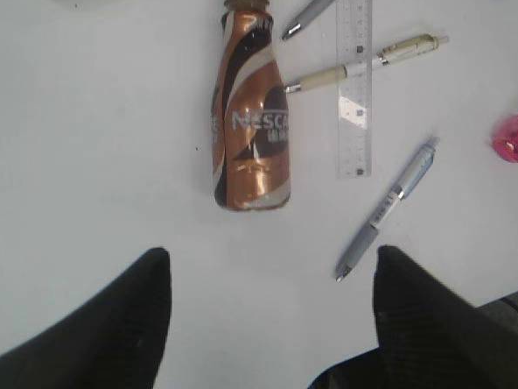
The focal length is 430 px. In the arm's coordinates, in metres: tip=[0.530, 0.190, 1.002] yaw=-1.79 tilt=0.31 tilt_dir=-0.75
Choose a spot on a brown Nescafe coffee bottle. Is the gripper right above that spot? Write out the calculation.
Brown Nescafe coffee bottle: pixel (250, 109)
Where the gripper would land: (229, 184)
Gap right in the picture ≈ 0.014 m
Gap up in the picture ≈ 0.051 m
Picture right, in the arm's axes = (cos(yaw), sin(yaw)) = (cos(-1.79), sin(-1.79)) = (-0.217, -0.976)
Picture up, in the arm's axes = (-sin(yaw), cos(yaw)) = (0.976, -0.217)
Move = gap right × picture right + gap up × picture up = 0.014 × (-0.217, -0.976) + 0.051 × (0.976, -0.217) = (0.047, -0.025) m
New position = tip + move = (0.530, 0.190) + (0.047, -0.025) = (0.577, 0.165) m
Distance to move = √(0.047² + (-0.025)²) = 0.053 m
Lined up (within 0.02 m)? 0.053 ≥ 0.02, so no
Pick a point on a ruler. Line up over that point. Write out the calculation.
Ruler: pixel (355, 3)
Where the gripper would land: (229, 184)
Gap right in the picture ≈ 0.104 m
Gap up in the picture ≈ 0.138 m
Picture right, in the arm's axes = (cos(yaw), sin(yaw)) = (cos(-1.79), sin(-1.79)) = (-0.217, -0.976)
Picture up, in the arm's axes = (-sin(yaw), cos(yaw)) = (0.976, -0.217)
Move = gap right × picture right + gap up × picture up = 0.104 × (-0.217, -0.976) + 0.138 × (0.976, -0.217) = (0.112, -0.131) m
New position = tip + move = (0.530, 0.190) + (0.112, -0.131) = (0.642, 0.059) m
Distance to move = √(0.112² + (-0.131)²) = 0.172 m
Lined up already (within 0.02 m)? 0.172 ≥ 0.02, so no
